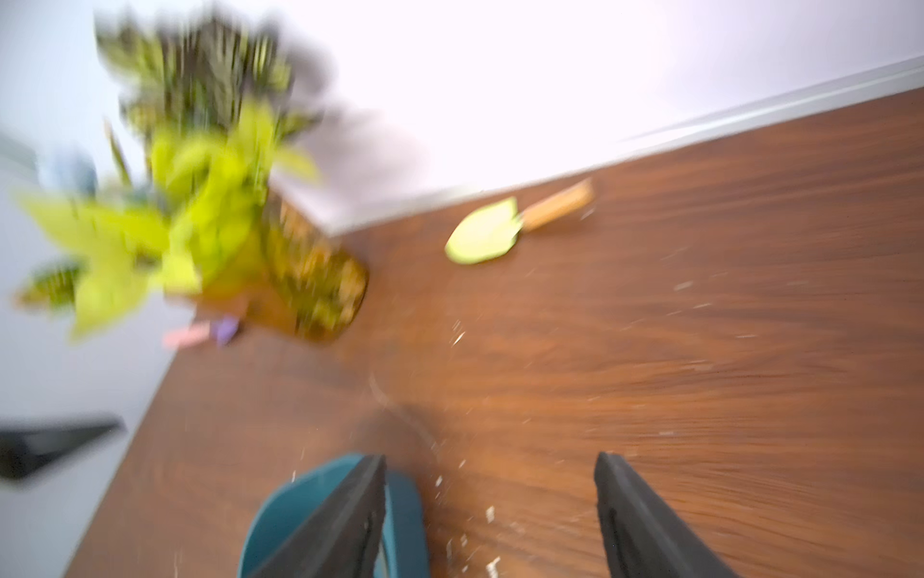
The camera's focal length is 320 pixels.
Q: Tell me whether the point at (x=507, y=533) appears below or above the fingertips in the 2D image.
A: below
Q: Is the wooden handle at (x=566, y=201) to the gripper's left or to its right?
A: right
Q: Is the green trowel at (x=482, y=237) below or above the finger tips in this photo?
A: above
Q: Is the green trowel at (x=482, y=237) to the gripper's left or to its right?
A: right
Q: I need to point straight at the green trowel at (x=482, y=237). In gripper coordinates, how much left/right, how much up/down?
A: right by 1.0 cm, then down by 4.4 cm
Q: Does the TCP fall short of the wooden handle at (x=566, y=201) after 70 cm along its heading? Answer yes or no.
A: no
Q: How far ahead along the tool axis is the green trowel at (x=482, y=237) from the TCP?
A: 34.6 cm
